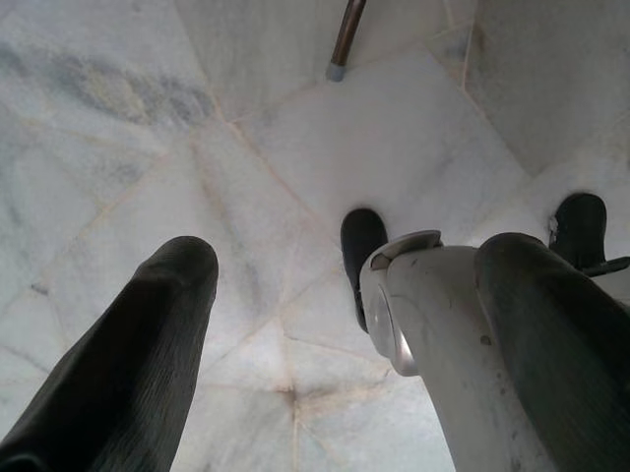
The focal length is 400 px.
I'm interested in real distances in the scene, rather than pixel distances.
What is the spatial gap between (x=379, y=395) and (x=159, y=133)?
1.744 ft

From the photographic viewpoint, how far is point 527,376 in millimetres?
80

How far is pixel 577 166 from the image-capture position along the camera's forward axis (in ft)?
1.926

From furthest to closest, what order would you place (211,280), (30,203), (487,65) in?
(30,203)
(487,65)
(211,280)

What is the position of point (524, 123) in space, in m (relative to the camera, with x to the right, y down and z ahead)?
(0.300, -0.164, 0.583)

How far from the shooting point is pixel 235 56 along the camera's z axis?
1.920 ft

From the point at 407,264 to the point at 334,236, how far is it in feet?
1.210

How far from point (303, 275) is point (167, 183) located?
253 millimetres

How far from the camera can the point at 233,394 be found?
0.647 m

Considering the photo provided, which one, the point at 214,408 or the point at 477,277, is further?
the point at 214,408

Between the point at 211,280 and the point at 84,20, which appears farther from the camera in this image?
the point at 84,20

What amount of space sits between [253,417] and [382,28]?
0.632m

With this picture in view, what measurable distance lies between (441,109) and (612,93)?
0.804ft

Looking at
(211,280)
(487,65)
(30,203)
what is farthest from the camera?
(30,203)

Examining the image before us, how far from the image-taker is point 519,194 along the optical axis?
0.594 metres

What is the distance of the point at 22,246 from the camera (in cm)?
64.4

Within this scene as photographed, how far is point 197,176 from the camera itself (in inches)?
24.03

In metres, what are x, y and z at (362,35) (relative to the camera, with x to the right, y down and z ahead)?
(0.062, -0.287, 0.573)

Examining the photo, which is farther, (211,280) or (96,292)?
(96,292)

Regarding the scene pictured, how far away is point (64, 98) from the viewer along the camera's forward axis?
611 millimetres

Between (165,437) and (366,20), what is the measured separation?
0.614 meters

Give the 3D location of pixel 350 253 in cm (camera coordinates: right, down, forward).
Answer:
(4.6, 2.6, 58.0)

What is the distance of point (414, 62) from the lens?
0.578 meters
